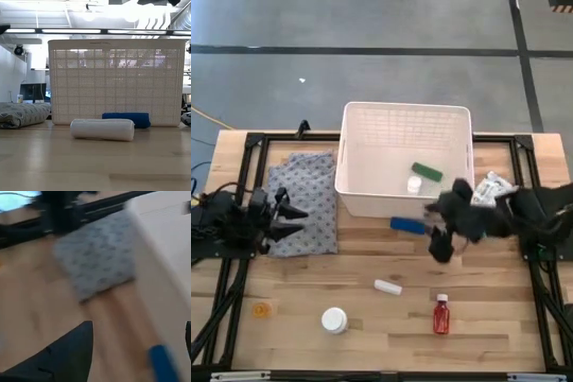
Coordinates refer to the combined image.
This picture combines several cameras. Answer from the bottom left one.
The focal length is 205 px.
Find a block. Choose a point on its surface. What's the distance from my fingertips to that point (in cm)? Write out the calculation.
Where the fingertips would meet: at (141, 329), depth ≈ 10.9 cm
Block: at (167, 369), depth ≈ 33.8 cm
Forward = object depth − fingertip depth = 33.8 − 10.9 = 22.9 cm
Right of the fingertips ≈ 6.5 cm
Down from the fingertips ≈ 10.6 cm
Straight-line distance = √(forward² + right² + down²) = √(22.9² + 6.5² + 10.6²) = 26.1 cm
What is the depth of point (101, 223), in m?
0.532
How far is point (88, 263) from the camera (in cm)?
45.9
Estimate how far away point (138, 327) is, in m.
0.411
